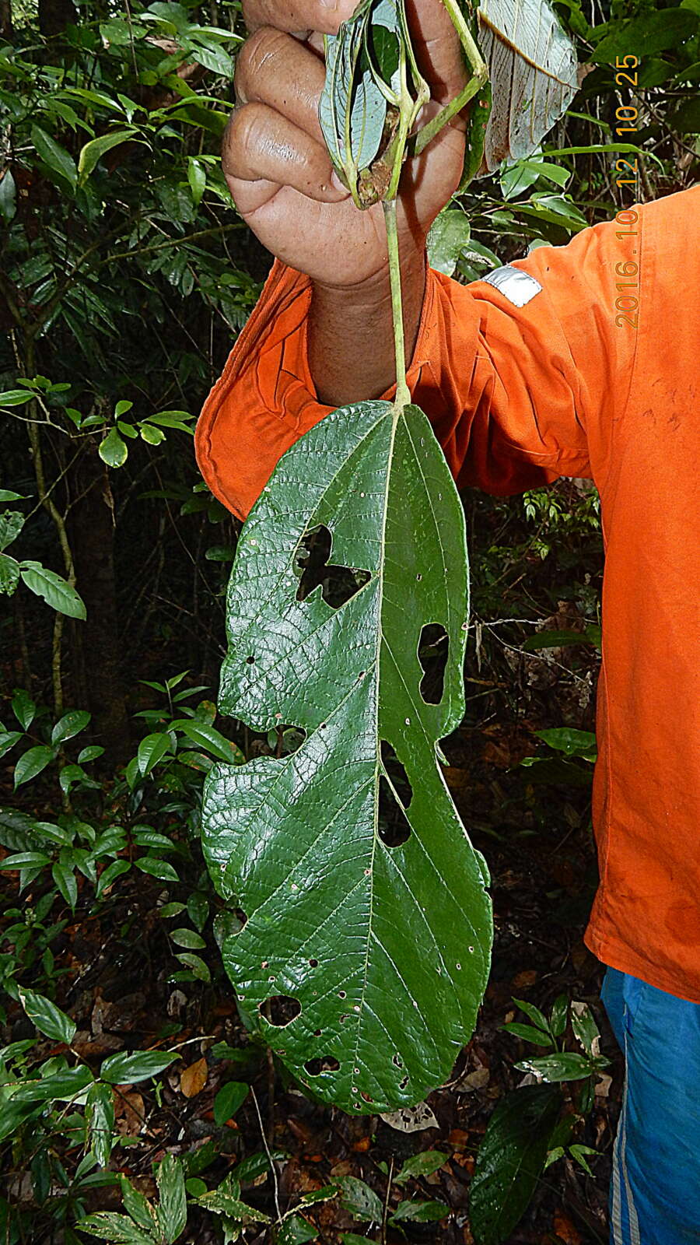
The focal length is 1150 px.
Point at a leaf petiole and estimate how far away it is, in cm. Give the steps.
Location: (397, 305)
Edge pixels: (389, 201), (401, 410)
Span in pixels = √((401 − 389)² + (410 − 201)²) = 209 px
Actual span ≈ 8.5 cm
Depth = focal length × actual span / span in pixels = 1150 × 8.5 / 209 = 46.8 cm
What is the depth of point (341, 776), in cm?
48.2
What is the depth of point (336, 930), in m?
0.473
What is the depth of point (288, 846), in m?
0.483
